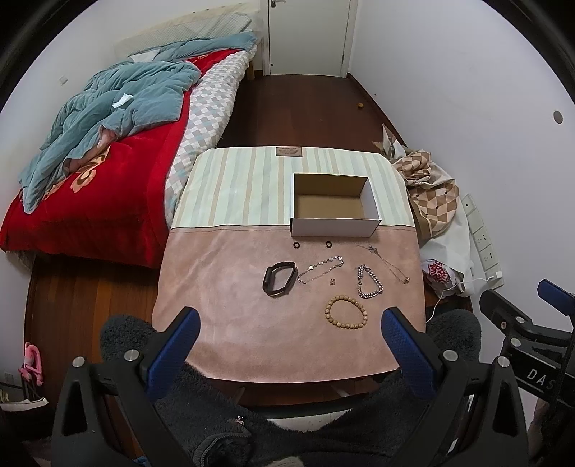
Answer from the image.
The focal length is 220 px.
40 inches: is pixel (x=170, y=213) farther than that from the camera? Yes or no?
No.

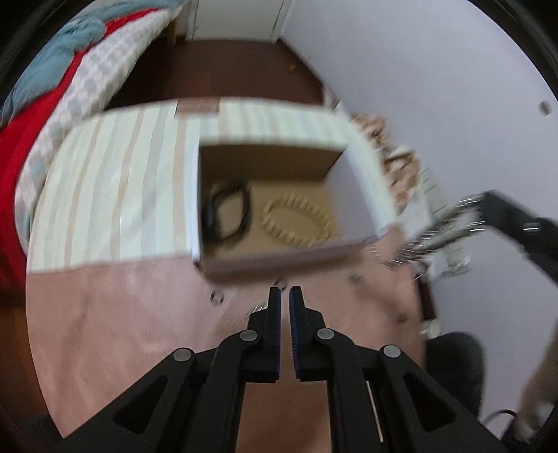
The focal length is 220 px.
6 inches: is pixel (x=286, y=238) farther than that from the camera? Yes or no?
Yes.

